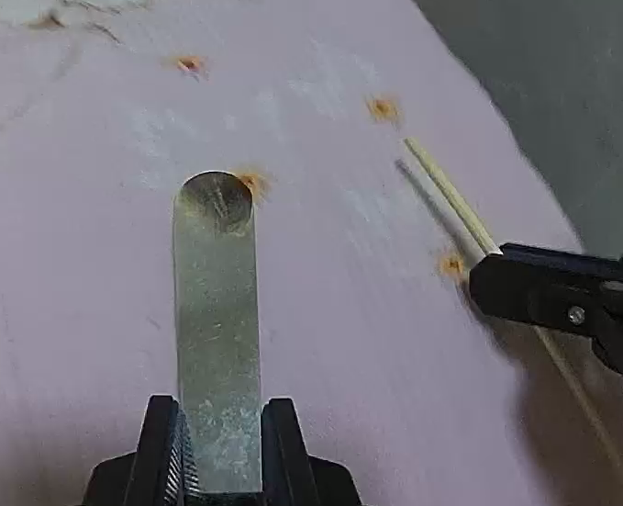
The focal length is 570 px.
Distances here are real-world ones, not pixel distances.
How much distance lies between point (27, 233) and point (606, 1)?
68.1cm

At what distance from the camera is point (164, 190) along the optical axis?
0.159 meters

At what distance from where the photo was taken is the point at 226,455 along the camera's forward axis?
0.109m

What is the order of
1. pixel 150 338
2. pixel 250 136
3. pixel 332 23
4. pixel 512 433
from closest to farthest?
1. pixel 150 338
2. pixel 512 433
3. pixel 250 136
4. pixel 332 23

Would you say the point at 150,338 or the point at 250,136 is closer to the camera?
the point at 150,338

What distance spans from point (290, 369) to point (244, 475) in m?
0.042

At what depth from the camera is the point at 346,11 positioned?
243mm

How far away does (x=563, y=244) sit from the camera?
0.213 m

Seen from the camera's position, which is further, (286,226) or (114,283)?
(286,226)

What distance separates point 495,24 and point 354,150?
65.8 centimetres

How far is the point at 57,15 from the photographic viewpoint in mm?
187

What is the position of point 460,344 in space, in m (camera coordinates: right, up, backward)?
(0.046, -0.027, -0.168)

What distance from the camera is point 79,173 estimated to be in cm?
15.2

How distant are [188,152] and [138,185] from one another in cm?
2.0

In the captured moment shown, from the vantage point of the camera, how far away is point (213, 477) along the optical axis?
107mm

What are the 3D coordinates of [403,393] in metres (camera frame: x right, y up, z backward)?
(0.026, -0.039, -0.153)

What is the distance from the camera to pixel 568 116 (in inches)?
26.16
